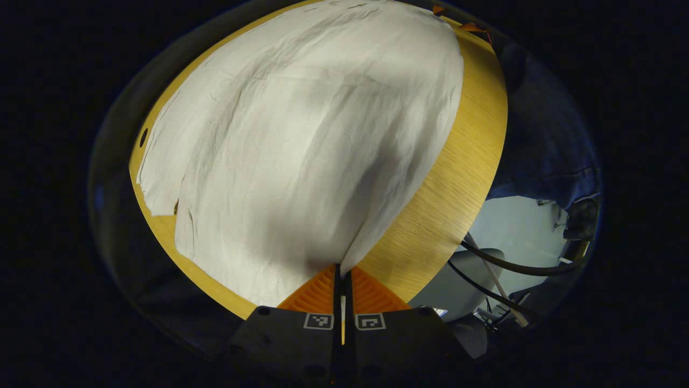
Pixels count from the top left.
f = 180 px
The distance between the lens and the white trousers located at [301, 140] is 0.121 m.
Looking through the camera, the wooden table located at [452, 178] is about 0.115 m away.
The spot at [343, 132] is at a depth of 0.118 m.
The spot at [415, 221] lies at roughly 0.121 m from the camera.
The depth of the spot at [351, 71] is 0.111 m.
